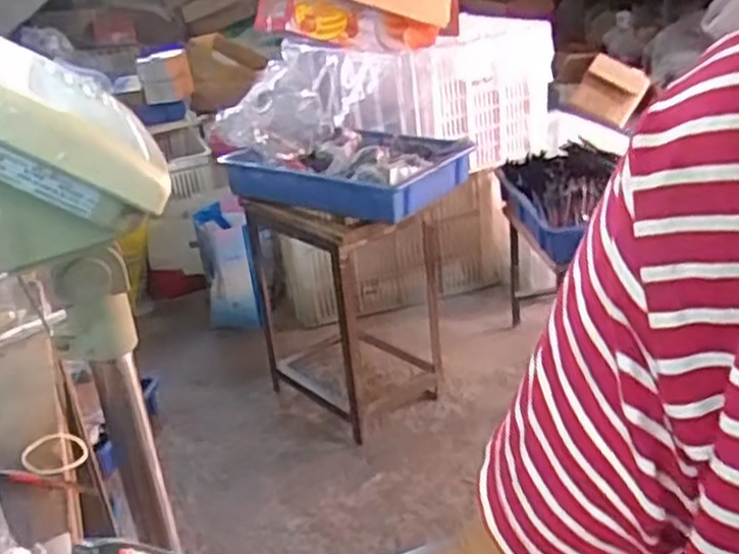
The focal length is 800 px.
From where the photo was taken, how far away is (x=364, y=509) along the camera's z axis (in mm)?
1425

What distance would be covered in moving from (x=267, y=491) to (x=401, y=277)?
0.74 metres

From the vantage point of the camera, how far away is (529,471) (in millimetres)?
295

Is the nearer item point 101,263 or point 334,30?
point 101,263

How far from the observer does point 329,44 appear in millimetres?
1907

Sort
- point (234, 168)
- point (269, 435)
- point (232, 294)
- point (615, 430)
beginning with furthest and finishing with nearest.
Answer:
1. point (232, 294)
2. point (269, 435)
3. point (234, 168)
4. point (615, 430)

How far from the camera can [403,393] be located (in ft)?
5.42

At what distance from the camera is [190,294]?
2.28m

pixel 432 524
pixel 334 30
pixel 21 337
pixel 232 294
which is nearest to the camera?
pixel 21 337

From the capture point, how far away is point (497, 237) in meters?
2.05

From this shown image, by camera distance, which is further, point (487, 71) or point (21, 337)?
point (487, 71)

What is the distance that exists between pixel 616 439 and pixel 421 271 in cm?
183.7

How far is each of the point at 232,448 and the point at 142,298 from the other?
2.380 feet

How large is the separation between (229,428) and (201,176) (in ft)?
3.30

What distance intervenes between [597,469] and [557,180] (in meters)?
1.46

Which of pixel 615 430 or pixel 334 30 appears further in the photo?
pixel 334 30

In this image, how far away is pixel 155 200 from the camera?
517mm

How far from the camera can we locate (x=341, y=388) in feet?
5.85

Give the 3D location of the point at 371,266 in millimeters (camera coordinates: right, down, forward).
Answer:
(5, -26, 1931)

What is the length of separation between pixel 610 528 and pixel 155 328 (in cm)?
199.0

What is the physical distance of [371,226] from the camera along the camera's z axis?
1.38 m

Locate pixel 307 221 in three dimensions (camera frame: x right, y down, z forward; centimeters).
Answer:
(-11.3, -10.1, 144.8)

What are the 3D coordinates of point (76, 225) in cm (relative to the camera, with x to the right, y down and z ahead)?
(-19.8, -3.5, 53.2)
